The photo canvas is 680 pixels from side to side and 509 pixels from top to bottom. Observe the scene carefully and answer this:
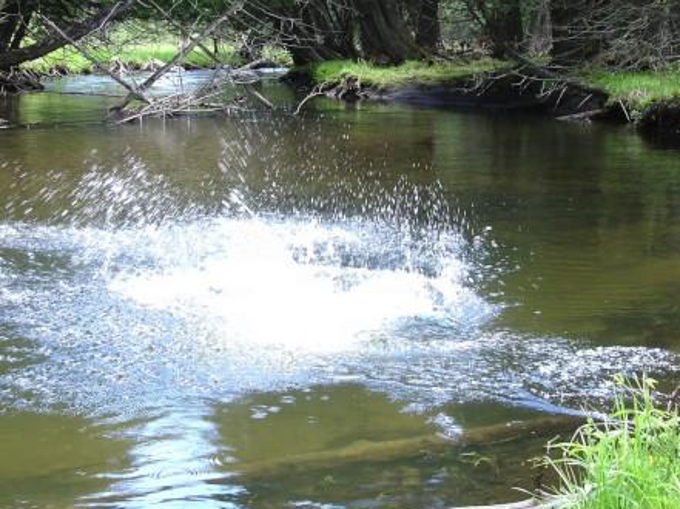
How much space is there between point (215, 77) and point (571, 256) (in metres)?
8.31

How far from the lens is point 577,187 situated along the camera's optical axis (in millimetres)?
14874

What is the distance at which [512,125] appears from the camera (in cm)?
2398

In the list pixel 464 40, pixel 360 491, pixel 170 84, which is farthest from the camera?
pixel 464 40

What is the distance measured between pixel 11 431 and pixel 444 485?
8.90ft

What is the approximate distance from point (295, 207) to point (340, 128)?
9339 millimetres

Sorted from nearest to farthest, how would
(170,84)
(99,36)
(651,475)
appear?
(651,475) < (99,36) < (170,84)

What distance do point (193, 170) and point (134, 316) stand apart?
8218 mm

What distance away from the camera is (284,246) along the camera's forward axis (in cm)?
1097

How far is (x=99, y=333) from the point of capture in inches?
306

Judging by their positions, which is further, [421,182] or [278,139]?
[278,139]

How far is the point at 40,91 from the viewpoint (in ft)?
106

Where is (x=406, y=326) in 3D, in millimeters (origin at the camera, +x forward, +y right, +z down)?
(8167, 559, 606)

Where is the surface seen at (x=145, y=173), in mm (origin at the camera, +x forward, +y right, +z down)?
(15816, -3227, -1345)

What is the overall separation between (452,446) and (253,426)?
1.27m

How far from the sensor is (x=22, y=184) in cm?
1438

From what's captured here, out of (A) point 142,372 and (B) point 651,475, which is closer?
(B) point 651,475

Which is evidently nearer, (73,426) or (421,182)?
(73,426)

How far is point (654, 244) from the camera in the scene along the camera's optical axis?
11073 mm

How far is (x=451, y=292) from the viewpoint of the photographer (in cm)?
917

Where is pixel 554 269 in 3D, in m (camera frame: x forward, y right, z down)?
(9.96, 2.20, 0.15)

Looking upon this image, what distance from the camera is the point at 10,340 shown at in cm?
749

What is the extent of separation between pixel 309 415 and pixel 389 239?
17.9 ft
